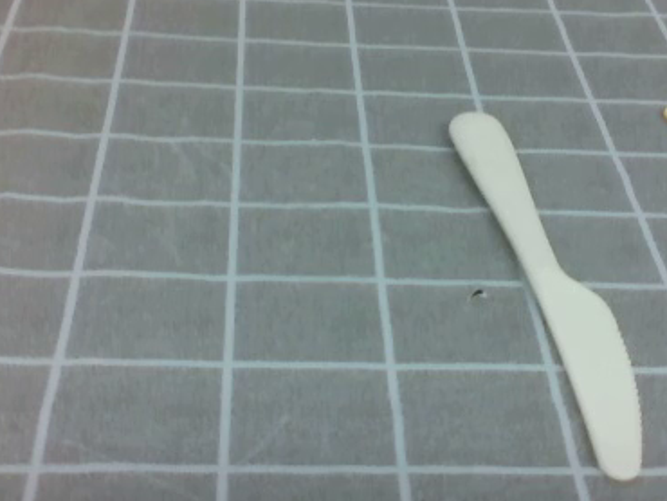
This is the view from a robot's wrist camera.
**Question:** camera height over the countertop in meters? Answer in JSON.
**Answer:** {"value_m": 0.243}

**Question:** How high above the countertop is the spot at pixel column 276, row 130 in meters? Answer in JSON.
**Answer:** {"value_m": 0.000}

